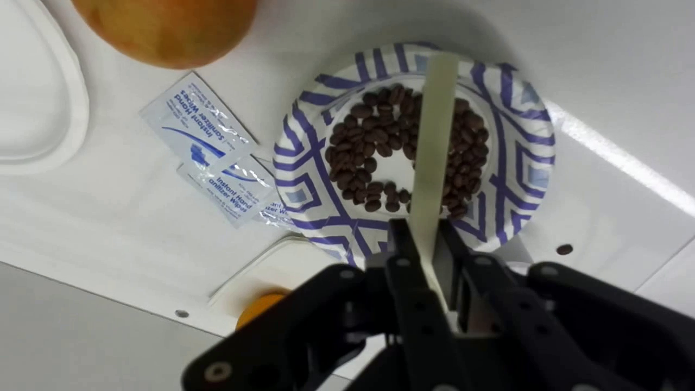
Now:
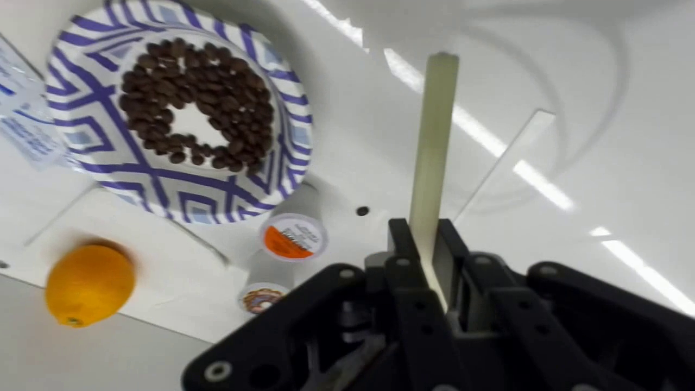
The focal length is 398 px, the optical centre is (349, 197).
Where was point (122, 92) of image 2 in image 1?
[330, 144]
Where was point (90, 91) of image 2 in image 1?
[309, 148]
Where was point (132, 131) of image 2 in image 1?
[334, 183]
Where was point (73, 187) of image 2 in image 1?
[264, 240]
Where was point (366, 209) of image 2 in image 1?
[569, 248]
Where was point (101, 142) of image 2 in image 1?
[312, 198]
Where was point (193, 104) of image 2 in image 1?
[401, 150]
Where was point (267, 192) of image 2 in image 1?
[482, 239]
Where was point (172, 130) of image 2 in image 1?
[372, 178]
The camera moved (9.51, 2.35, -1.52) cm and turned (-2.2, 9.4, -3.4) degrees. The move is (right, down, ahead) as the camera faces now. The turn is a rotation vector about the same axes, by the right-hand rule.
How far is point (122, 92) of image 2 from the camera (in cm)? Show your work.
Same point in image 1: (330, 144)
Lens distortion: small
With the camera's turn undone = (330, 144) rotated by (2.2, -9.4, 3.4) degrees = (267, 124)
Disparity in x = 267 − 122 = 145 px
Pixels from centre = 267 − 349 = -82 px
Depth = (focal length × move right − pixels from centre × move ahead) / disparity = (398 × 9.51 − (-82) × (-1.52)) / 145 = (3784.98 − 124.64) / 145 = 3660.34 / 145 = 25.2 cm
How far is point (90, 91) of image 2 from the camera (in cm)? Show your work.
Same point in image 1: (309, 148)
Lens distortion: small
With the camera's turn undone = (309, 148) rotated by (2.2, -9.4, 3.4) degrees = (245, 126)
Disparity in x = 245 − 90 = 155 px
Pixels from centre = 245 − 349 = -104 px
Depth = (focal length × move right − pixels from centre × move ahead) / disparity = (398 × 9.51 − (-104) × (-1.52)) / 155 = (3784.98 − 158.08) / 155 = 3626.9 / 155 = 23.4 cm
